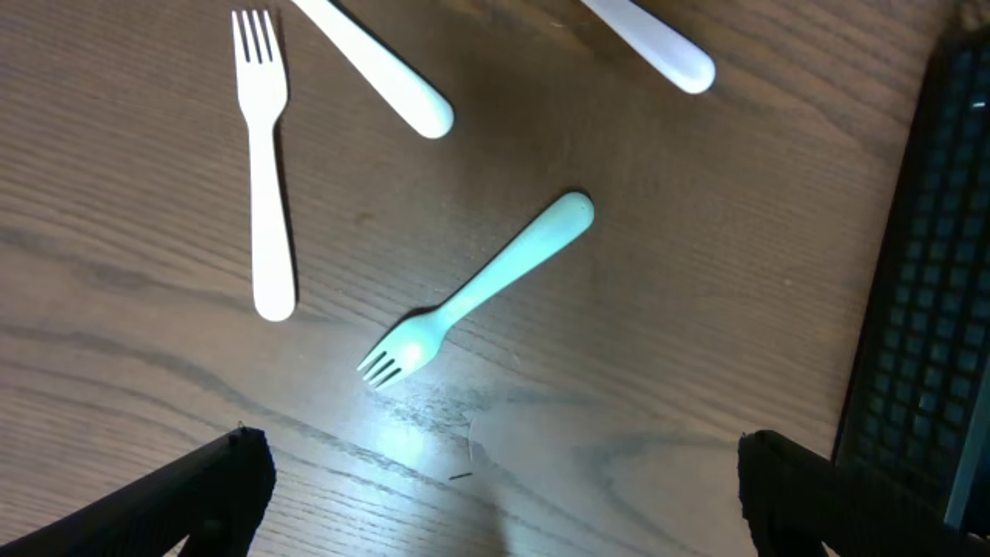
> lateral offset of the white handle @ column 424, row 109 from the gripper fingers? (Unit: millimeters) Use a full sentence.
Measured left/right from the fingertips, the white handle @ column 424, row 109 sits 39 millimeters to the left.
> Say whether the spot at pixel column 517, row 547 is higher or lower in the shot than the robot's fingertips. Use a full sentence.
The spot at pixel column 517, row 547 is lower in the shot.
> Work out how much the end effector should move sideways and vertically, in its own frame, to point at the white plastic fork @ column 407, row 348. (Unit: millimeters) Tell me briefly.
Shift 49 millimeters to the left and 82 millimeters down.
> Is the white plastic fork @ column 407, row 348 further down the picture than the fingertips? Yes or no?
No.
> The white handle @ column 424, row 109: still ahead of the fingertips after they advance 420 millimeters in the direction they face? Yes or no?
no
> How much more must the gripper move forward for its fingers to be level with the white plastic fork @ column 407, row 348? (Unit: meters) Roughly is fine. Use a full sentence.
The along-axis distance from the fingertips to the white plastic fork @ column 407, row 348 works out to 0.16 meters.
